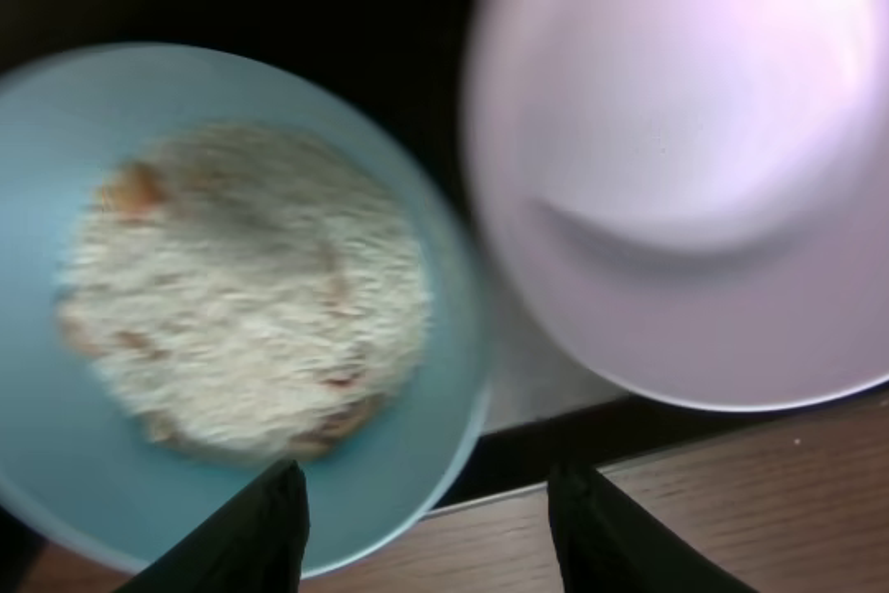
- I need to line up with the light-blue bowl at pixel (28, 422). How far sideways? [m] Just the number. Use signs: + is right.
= -0.091
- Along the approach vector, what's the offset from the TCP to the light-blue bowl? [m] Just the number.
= 0.027
